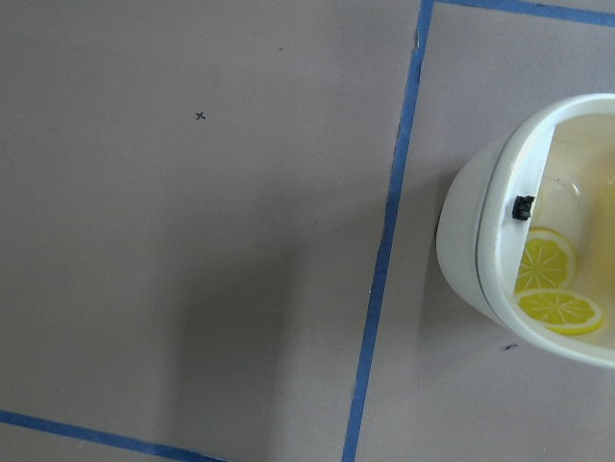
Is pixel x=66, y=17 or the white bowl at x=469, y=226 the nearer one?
white bowl at x=469, y=226
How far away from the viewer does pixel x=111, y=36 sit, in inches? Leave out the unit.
14.7
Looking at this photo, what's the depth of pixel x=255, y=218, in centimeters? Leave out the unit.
36.5
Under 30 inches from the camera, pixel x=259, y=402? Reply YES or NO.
YES.
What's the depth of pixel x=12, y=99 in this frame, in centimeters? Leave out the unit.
37.8
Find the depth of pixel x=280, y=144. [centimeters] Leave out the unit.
36.4
